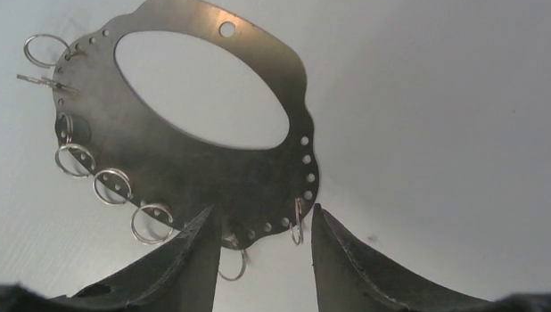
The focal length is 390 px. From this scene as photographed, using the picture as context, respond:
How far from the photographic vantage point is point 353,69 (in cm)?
20.0

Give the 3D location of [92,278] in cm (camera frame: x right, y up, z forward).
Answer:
(-10.9, -7.3, 22.2)

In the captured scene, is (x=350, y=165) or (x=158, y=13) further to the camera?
(x=158, y=13)

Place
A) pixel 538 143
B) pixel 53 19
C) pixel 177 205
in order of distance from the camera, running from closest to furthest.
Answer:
pixel 538 143
pixel 177 205
pixel 53 19

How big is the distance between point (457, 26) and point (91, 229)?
22.8cm

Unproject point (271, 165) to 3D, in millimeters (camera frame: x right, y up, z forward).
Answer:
(-2, -5, 205)

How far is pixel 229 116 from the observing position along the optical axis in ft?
0.69

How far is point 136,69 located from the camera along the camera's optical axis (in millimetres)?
224

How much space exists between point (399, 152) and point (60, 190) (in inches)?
7.77

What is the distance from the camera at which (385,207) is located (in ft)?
0.63

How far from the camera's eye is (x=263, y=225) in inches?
8.04

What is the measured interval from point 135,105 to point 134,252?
8.5 centimetres

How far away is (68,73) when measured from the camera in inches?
9.15

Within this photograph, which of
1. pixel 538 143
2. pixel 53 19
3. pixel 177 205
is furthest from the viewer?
pixel 53 19

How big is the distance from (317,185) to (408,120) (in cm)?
5.6

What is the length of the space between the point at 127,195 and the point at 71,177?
0.130ft

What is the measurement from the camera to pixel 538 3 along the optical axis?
0.19 meters

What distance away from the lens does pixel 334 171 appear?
199 mm

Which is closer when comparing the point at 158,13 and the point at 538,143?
the point at 538,143

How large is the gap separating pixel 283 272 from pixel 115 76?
149 millimetres

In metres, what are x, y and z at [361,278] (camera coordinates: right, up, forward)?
(0.018, -0.026, 0.081)

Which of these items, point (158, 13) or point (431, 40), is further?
point (158, 13)

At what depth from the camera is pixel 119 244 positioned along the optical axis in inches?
8.65
